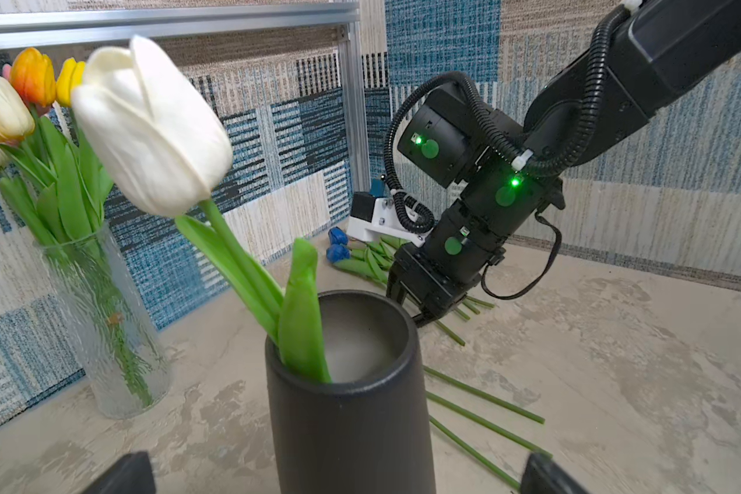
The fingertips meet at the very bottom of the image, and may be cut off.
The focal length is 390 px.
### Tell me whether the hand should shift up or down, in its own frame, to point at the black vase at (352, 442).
Down

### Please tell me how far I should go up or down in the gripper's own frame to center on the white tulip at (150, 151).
Up: 6.3 centimetres

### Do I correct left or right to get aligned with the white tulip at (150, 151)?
Left

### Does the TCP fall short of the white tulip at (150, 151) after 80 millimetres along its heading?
No

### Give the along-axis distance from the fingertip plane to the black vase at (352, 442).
4.9 centimetres

